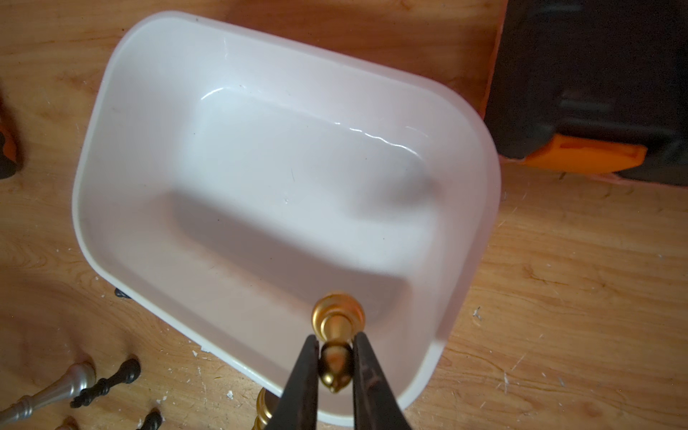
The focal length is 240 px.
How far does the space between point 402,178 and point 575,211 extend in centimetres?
10.7

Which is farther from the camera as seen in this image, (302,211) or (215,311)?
(302,211)

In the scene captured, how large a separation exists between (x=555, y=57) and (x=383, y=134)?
9.4 centimetres

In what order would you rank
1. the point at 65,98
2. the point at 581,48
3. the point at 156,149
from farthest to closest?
the point at 65,98 > the point at 156,149 > the point at 581,48

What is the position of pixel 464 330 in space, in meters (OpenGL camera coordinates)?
(0.088, -0.078, -0.167)

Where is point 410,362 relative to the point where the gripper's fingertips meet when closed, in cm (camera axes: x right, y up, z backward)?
(3.7, -2.1, -2.7)

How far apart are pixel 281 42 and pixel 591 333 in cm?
24.5

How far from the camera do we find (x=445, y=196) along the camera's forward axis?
0.526 feet

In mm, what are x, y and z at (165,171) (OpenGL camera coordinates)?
(-152, 31, -215)

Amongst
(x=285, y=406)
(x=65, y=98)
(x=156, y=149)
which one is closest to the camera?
(x=285, y=406)

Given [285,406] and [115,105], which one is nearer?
[285,406]

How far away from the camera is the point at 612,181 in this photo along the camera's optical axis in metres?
0.142

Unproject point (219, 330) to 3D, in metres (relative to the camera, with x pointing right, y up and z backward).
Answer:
(-0.072, -0.069, -0.148)

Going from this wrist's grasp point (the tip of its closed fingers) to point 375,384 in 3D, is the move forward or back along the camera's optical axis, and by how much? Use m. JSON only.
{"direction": "back", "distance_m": 0.026}

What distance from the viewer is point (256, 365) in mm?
134

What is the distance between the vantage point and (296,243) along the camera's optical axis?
0.638 feet

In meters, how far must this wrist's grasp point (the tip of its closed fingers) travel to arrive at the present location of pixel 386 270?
0.089

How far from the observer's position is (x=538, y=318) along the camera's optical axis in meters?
0.156

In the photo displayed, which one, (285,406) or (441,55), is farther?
(441,55)

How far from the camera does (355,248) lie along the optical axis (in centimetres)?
18.2

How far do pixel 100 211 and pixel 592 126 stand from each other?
29.5 centimetres

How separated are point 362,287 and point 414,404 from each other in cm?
8.5

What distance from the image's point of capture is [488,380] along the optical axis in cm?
16.2

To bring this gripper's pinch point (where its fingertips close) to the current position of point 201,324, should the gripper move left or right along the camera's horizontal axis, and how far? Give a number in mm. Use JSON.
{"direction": "left", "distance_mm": 83}

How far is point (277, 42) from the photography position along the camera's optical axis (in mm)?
132

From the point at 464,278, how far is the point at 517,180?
95 mm

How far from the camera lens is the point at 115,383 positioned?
223 mm
